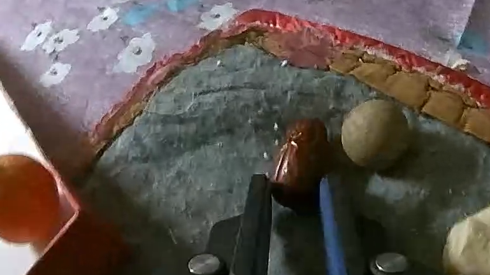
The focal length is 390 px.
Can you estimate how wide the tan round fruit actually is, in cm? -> 2.3
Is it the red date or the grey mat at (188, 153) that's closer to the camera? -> red date
